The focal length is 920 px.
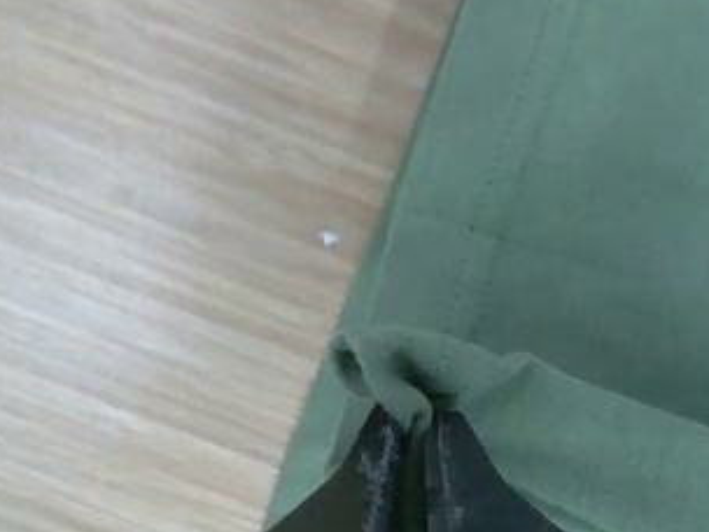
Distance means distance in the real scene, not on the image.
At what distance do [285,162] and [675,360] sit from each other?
3.84 inches

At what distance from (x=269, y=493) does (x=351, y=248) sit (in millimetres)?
63

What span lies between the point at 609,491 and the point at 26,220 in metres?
0.142

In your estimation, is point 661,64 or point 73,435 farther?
point 73,435

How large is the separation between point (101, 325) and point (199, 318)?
0.90 inches

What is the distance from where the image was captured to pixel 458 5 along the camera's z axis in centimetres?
19.7

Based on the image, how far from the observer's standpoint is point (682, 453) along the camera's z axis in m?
0.188

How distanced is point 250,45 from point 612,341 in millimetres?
102

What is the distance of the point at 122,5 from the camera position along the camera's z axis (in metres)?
0.204

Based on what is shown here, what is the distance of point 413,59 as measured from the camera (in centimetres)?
20.0

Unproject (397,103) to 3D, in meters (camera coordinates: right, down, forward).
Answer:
(0.010, -0.035, 0.202)

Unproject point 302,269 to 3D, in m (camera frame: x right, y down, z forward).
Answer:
(-0.012, 0.001, 0.210)

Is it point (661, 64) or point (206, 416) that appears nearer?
point (661, 64)

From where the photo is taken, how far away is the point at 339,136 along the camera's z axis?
0.204 meters

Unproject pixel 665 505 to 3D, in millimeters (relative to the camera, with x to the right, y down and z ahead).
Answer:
(64, 49, 181)

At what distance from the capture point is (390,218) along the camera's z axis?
204mm

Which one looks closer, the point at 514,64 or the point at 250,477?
the point at 514,64

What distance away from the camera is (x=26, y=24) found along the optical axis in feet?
0.678

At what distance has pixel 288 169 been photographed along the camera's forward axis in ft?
0.678

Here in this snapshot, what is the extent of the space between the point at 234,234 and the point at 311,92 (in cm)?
3.6

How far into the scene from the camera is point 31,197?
21.3cm
